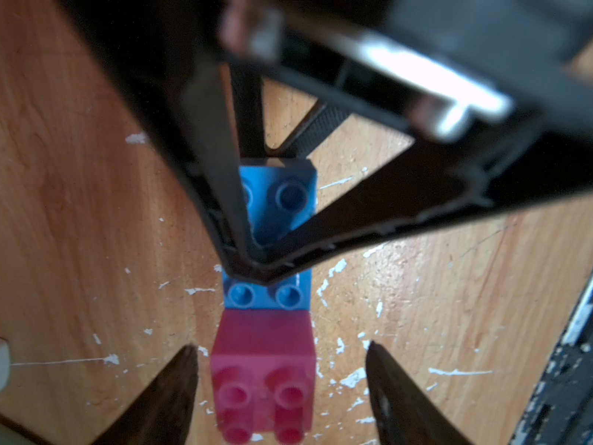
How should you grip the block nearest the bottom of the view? Gently, by its two opposite sides.
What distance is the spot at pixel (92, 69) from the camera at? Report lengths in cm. 12.8 cm
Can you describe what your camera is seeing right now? Black gripper parts reach over a blue studded toy block and a pinkish-red one on a scuffed wooden surface.
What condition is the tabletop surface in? It is worn, with many scratches and chips.
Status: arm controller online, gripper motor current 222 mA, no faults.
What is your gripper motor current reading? 222 mA
